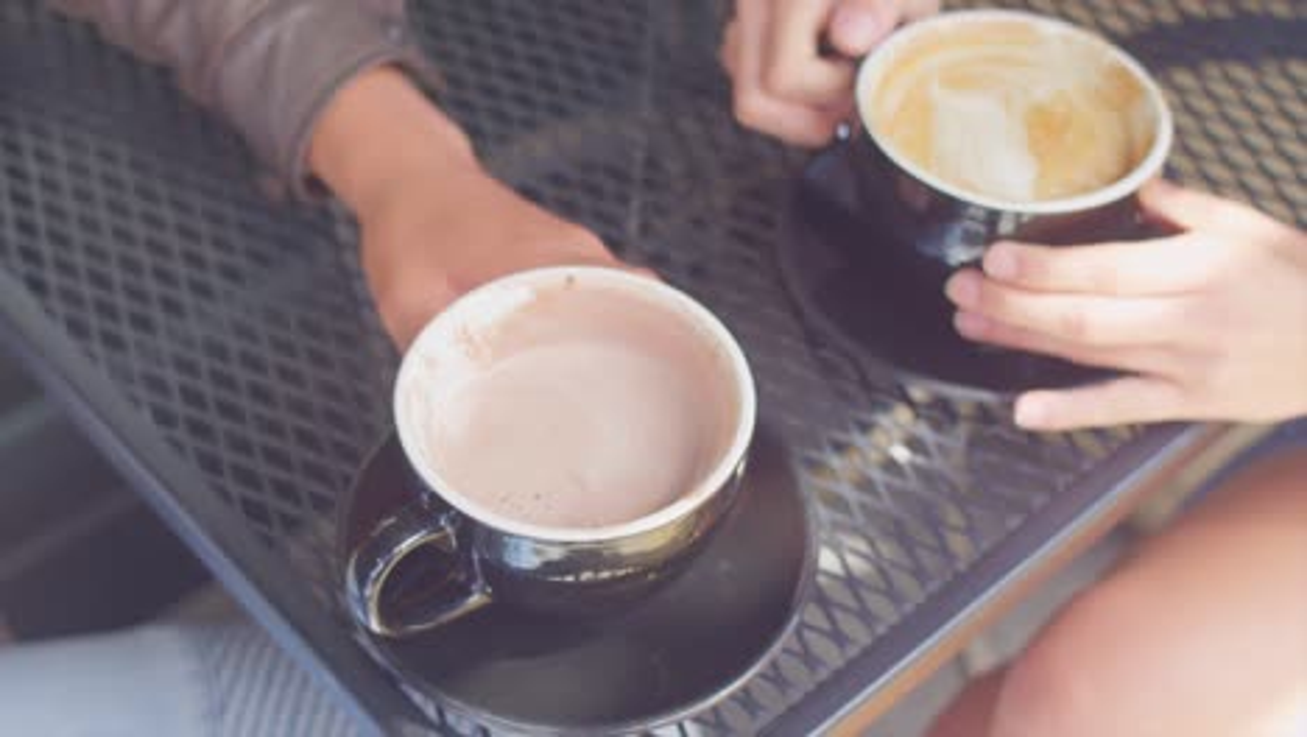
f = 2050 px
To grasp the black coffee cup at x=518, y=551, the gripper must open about 3.5 inches.
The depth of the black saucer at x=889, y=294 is 25.0 inches.
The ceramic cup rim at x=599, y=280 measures 3.9 inches across.
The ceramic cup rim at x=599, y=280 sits 22.6 inches from the camera.
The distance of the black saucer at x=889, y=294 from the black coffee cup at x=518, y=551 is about 6.7 inches.
